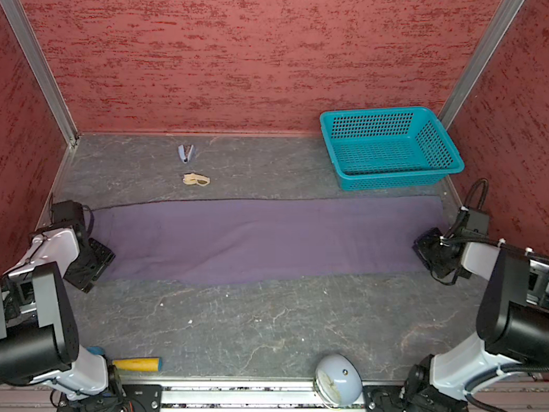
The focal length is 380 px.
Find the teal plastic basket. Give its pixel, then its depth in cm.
(389, 146), 121.4 cm
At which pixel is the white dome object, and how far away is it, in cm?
(336, 376), 71.6 cm
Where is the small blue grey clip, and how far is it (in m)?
(184, 151), 1.171 m
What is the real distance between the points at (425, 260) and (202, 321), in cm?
53.3
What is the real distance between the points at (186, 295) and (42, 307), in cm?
47.7
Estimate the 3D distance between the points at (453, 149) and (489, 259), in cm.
55.5
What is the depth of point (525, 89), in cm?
89.4
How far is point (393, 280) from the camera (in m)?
0.934
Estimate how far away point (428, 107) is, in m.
1.177
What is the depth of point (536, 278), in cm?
52.1
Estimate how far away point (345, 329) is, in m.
0.859
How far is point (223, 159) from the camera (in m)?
1.180
